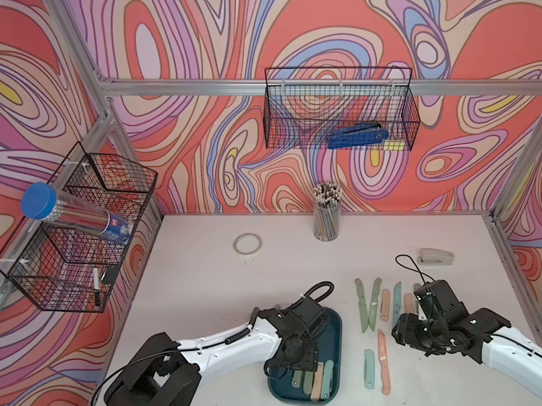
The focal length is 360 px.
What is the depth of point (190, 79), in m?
0.910
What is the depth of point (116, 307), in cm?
101.1
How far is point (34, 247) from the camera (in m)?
0.665
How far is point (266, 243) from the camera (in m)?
1.149
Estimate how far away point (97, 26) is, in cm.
81.1
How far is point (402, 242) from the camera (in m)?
1.158
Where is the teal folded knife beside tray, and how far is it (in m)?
(369, 354), 0.910 m
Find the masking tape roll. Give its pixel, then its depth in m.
(246, 244), 1.144 m
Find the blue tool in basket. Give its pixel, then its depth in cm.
(352, 137), 83.9 cm
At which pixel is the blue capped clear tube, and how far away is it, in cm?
(40, 200), 63.8 cm
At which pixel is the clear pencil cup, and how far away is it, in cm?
(327, 214), 106.6 cm
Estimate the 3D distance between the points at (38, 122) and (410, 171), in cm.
97.1
